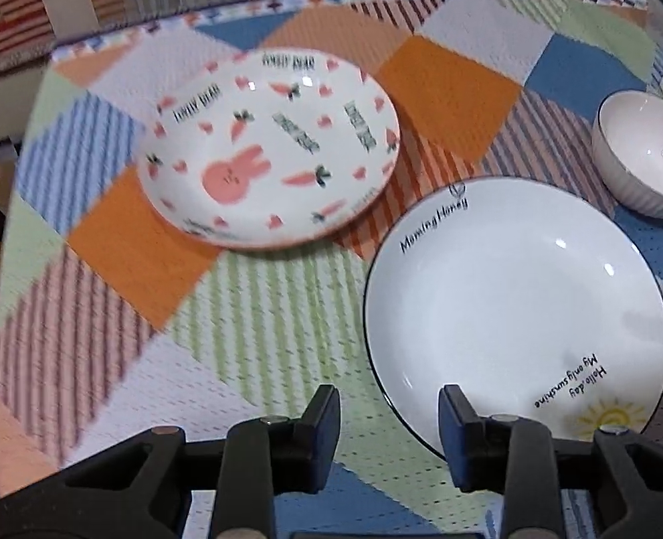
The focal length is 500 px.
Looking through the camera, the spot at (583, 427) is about 10 inches away.
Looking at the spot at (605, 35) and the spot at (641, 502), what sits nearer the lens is the spot at (641, 502).
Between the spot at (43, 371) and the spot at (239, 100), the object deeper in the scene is the spot at (239, 100).
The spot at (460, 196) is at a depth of 13 inches.
